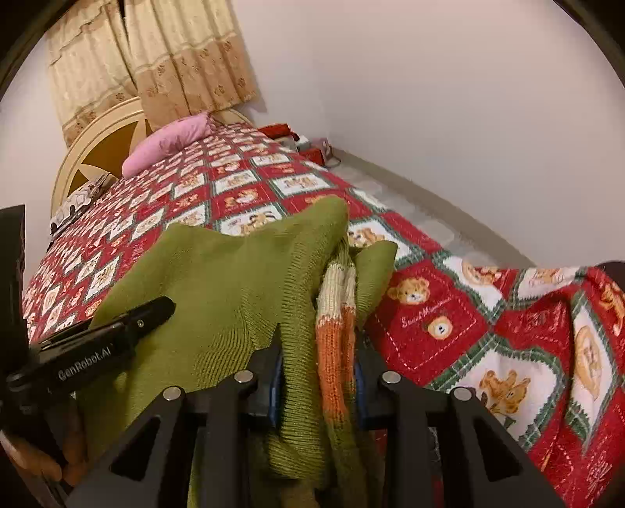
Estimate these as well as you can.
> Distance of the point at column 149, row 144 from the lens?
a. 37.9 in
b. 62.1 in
a. 37.9 in
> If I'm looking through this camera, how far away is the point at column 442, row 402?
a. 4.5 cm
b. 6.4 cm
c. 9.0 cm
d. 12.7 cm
b. 6.4 cm
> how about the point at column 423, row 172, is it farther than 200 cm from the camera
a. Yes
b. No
b. No
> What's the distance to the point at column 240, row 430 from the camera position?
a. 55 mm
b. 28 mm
a. 55 mm
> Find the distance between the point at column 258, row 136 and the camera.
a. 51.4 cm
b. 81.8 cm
b. 81.8 cm
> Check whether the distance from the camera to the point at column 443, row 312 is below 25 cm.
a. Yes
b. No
a. Yes
